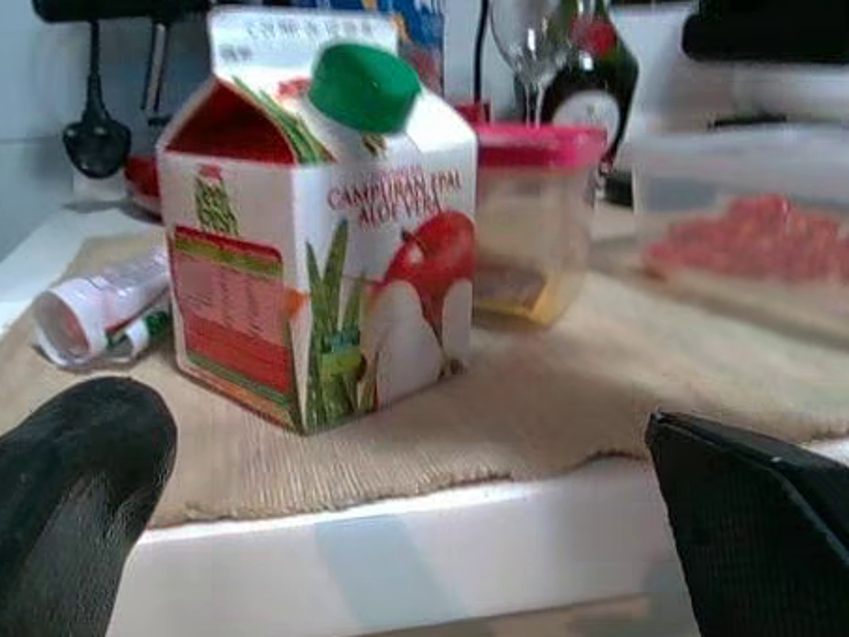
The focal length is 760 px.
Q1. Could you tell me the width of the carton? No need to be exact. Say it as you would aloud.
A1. nine centimetres

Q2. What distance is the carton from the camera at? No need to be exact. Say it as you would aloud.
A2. nineteen centimetres

